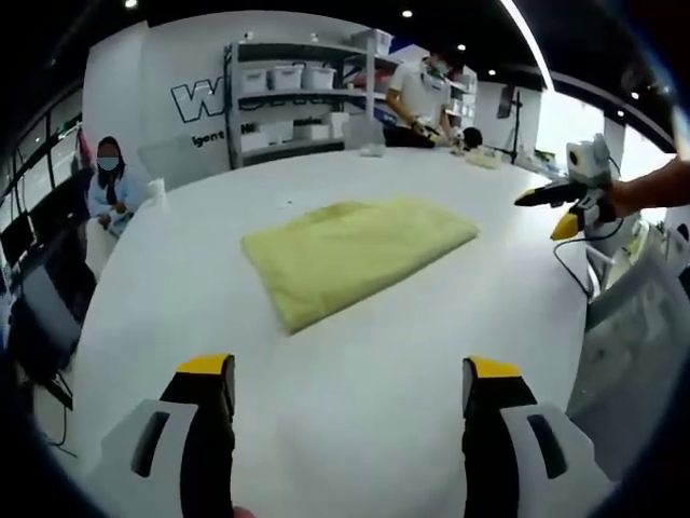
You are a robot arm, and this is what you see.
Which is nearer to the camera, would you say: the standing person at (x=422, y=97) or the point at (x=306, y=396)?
the point at (x=306, y=396)
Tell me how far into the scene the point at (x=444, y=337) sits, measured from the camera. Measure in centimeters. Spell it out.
twenty centimetres
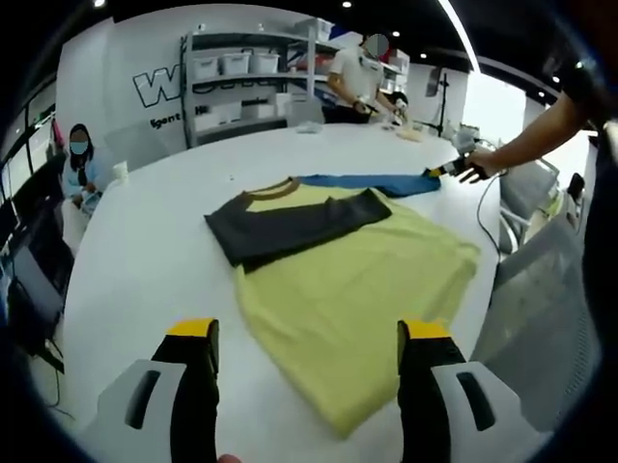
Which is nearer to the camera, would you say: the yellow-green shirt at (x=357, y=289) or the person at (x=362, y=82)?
the yellow-green shirt
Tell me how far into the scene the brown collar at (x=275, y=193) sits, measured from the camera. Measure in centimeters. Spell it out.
forty-one centimetres
